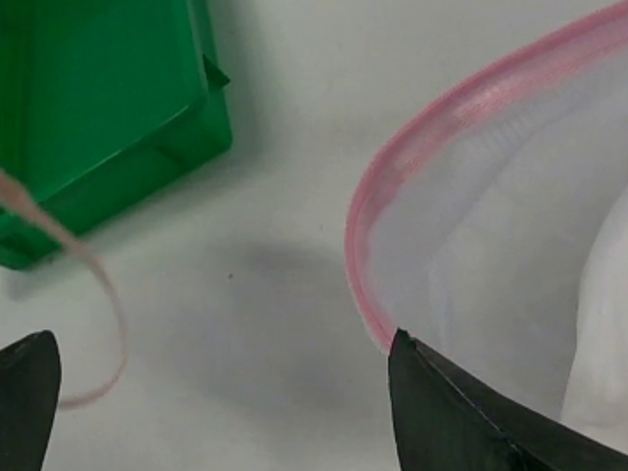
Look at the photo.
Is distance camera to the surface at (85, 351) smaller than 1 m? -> yes
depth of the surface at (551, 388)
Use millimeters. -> 310
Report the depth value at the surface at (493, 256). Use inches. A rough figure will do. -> 14
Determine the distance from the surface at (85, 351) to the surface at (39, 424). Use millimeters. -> 349
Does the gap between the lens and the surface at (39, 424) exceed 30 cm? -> no
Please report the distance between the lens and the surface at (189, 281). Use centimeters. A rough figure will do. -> 44
